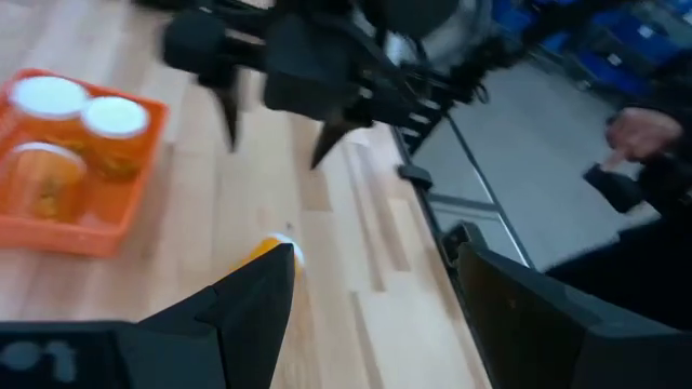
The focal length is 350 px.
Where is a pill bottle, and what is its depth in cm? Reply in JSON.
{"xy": [49, 98], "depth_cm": 26.8}
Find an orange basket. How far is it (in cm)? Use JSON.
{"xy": [90, 237], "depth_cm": 23.8}
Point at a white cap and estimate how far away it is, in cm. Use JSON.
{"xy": [114, 117], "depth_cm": 28.5}
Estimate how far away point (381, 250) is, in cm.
41.5
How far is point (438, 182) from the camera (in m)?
2.15
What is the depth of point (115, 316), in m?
0.26
